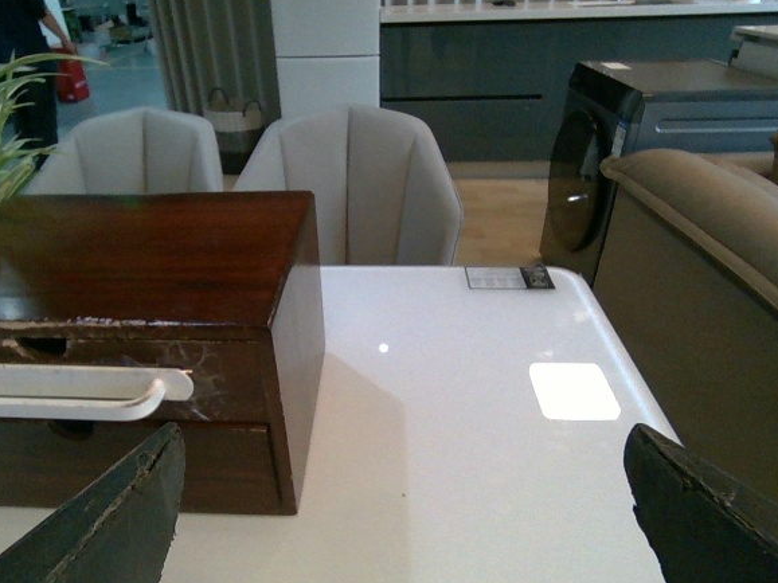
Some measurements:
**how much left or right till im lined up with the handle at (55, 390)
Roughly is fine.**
Just about 0.23 m left.

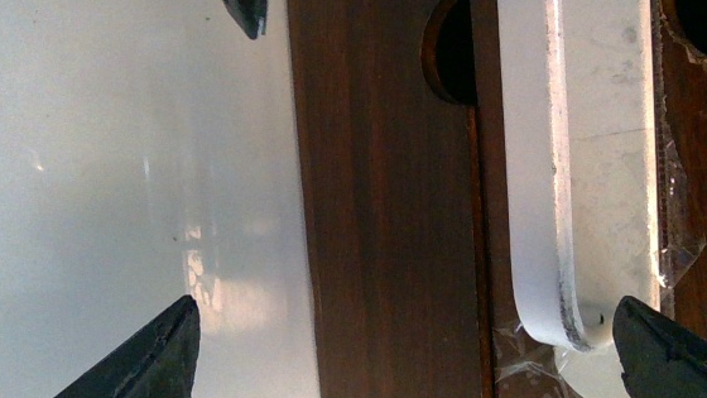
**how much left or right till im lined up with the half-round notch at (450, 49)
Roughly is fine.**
Just about 0.02 m right.

